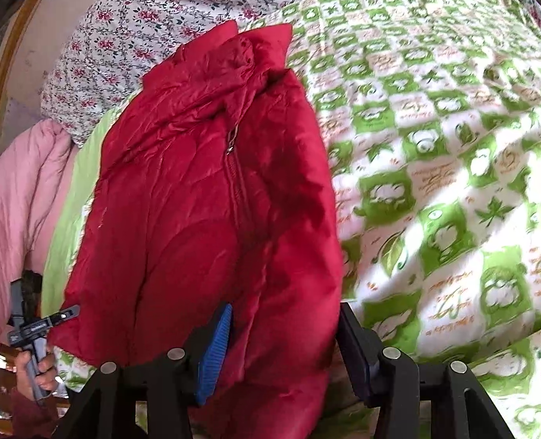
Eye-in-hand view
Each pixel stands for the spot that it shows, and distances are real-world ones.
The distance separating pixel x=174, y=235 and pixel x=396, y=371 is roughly 8.2 inches.
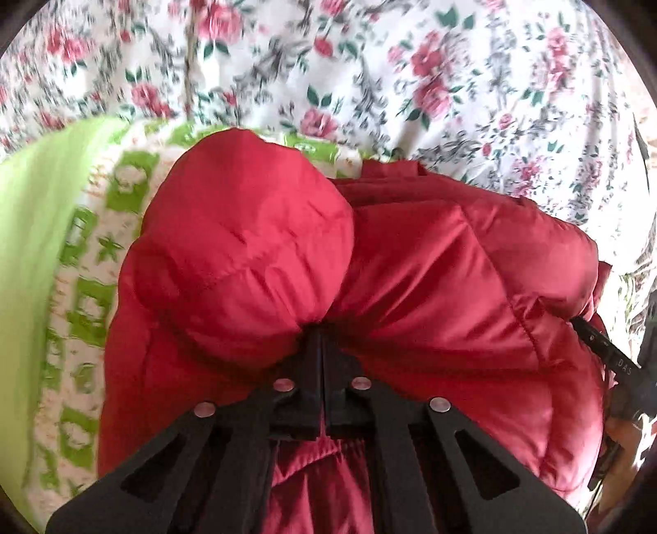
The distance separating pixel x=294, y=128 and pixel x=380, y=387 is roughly 6.7 inches.
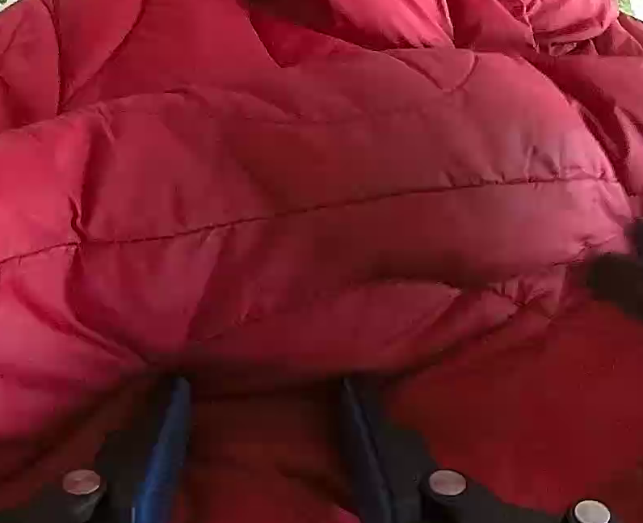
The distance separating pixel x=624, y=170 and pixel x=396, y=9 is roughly 4.2 inches.
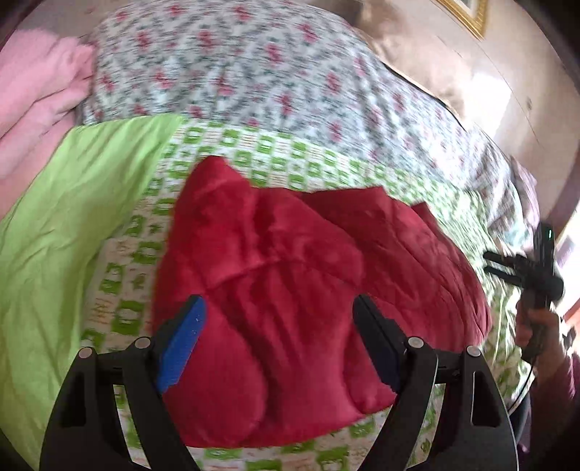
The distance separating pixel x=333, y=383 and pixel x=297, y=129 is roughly 19.9 inches.
